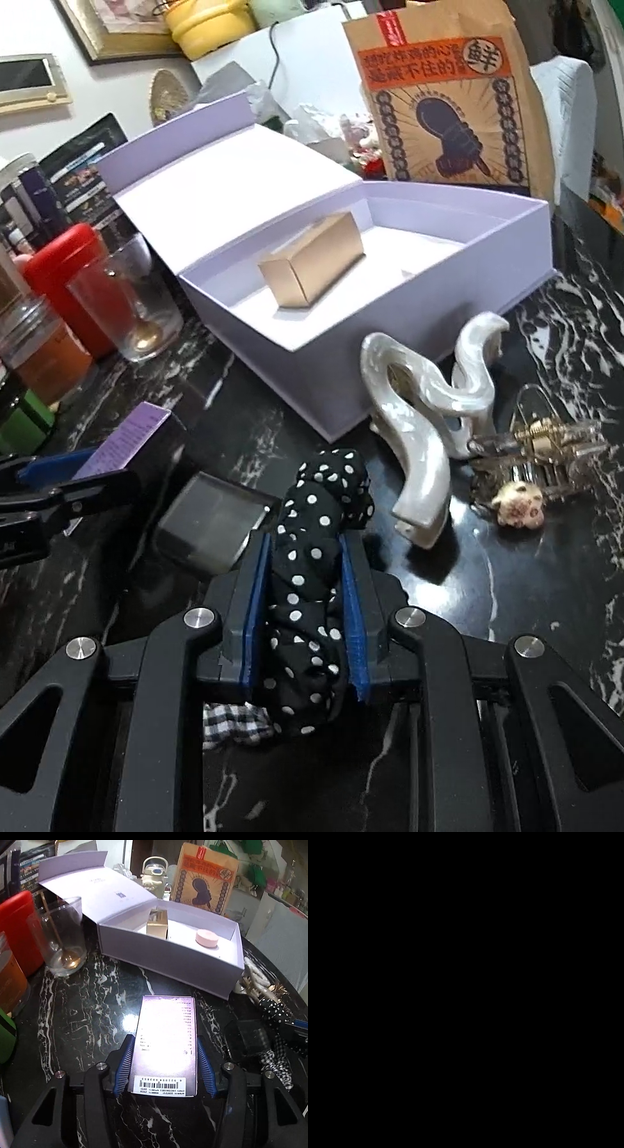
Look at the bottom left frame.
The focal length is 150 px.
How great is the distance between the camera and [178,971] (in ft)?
0.654

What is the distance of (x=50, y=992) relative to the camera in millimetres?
180

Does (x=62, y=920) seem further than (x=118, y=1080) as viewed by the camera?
Yes

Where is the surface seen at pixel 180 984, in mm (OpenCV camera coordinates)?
(37, -13, 205)

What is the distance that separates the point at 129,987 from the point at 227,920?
0.289 m

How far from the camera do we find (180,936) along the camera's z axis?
0.295m

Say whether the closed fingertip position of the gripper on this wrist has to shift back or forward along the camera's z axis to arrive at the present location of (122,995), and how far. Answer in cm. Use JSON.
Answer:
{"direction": "forward", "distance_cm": 5.8}

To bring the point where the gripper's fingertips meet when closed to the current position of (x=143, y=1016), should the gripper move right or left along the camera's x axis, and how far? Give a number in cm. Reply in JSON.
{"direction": "left", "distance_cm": 1.8}

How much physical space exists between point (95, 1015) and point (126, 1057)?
0.299 ft

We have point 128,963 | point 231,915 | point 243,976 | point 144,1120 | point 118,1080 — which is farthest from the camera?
point 231,915

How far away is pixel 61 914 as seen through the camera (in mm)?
131

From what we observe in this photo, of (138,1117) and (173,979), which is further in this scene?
(173,979)

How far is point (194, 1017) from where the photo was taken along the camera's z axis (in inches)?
4.77

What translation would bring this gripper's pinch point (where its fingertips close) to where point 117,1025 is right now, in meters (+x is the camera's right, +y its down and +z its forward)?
(-0.050, -0.005, 0.029)

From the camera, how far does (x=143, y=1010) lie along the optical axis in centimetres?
12.9

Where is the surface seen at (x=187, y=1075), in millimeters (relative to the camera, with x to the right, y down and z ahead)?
(23, 59, 90)

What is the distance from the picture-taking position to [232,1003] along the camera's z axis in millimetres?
192

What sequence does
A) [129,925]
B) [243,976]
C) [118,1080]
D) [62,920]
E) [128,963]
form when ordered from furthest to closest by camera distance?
[129,925] → [128,963] → [243,976] → [62,920] → [118,1080]

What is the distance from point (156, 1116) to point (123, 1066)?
7.1 cm

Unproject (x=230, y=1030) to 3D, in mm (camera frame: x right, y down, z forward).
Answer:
(82, 39, 136)

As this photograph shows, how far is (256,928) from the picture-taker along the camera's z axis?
1.278m

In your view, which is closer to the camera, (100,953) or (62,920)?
(62,920)

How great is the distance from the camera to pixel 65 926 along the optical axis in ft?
0.485

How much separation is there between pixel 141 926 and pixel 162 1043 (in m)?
0.287

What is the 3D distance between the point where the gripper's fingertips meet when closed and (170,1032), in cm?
1.9

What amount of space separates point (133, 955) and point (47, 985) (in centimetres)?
14.9

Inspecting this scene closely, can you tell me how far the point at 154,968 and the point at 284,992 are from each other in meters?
0.229
